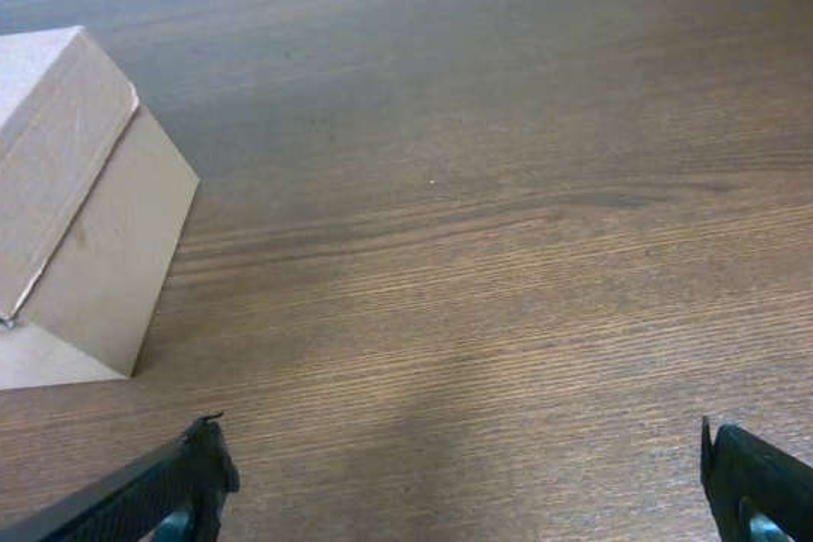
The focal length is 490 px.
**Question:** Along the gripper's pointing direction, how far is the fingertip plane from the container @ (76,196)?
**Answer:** 5.1 in

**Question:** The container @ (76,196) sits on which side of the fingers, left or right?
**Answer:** Left

